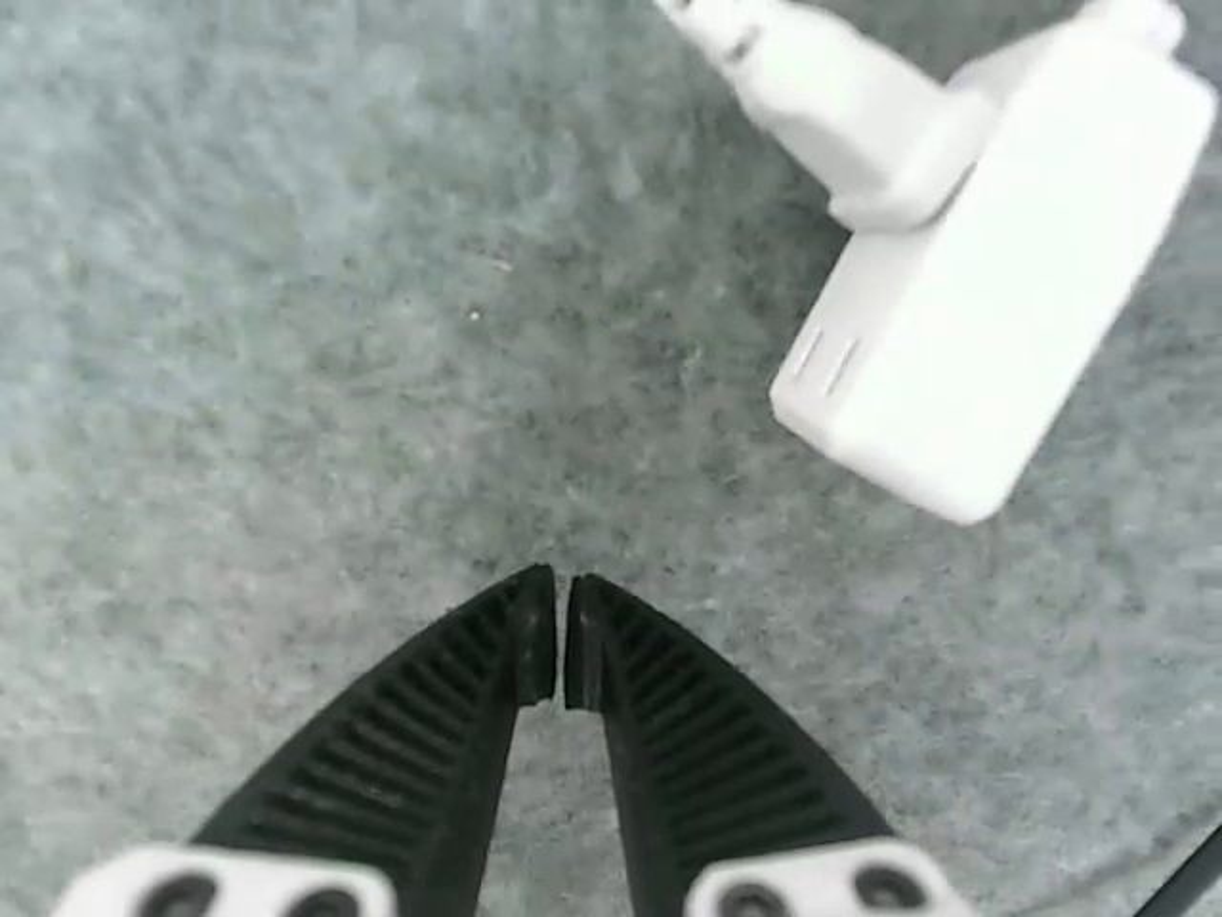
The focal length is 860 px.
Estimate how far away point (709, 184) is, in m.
0.108
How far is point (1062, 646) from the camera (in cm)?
13.2
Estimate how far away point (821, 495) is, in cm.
12.2
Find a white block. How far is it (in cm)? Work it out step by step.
Pixel: (993, 323)
Endpoints: (863, 475), (1132, 37)
Apparent span = √((1132 − 863)² + (475 − 37)²) = 514 px
True span ≈ 4.7 cm
Distance from the camera = focal length × true span / apparent span = 860 × 4.7 / 514 = 7.9 cm
